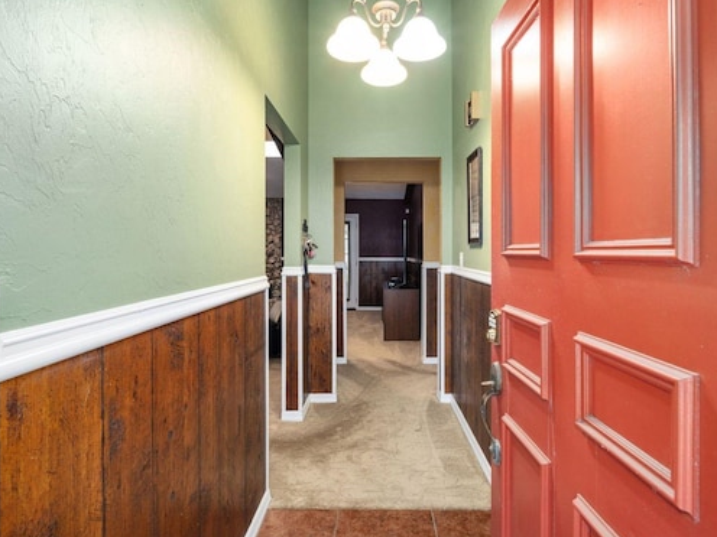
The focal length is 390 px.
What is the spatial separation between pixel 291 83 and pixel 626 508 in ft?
8.46

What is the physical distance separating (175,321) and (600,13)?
1142 mm

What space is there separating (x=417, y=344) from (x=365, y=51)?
13.2 feet

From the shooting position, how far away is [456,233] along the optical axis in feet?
9.70

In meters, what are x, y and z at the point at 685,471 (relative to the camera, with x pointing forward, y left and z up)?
(0.47, -0.41, -0.25)

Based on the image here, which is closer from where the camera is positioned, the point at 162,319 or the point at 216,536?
the point at 162,319

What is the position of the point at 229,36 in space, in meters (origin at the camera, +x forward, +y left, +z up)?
(1.42, 0.47, 0.85)

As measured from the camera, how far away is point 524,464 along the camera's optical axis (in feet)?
3.06

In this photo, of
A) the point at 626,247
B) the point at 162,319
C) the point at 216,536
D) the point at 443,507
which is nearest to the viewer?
the point at 626,247

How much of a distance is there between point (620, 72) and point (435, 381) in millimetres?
3371

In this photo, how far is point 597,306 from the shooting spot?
25.3 inches

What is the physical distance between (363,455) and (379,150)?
7.14 feet

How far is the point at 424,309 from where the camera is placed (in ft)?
14.1

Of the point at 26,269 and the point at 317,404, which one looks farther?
the point at 317,404

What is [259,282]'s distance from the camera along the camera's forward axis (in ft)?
5.94

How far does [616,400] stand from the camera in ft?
1.98

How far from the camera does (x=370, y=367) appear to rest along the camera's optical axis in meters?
4.16

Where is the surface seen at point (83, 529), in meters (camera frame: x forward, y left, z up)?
(0.74, 0.50, -0.47)

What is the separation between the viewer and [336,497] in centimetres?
197

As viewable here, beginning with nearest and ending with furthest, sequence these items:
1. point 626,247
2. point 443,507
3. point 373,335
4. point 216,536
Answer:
point 626,247 → point 216,536 → point 443,507 → point 373,335

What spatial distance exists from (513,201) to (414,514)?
5.18 ft

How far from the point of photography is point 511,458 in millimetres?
1008
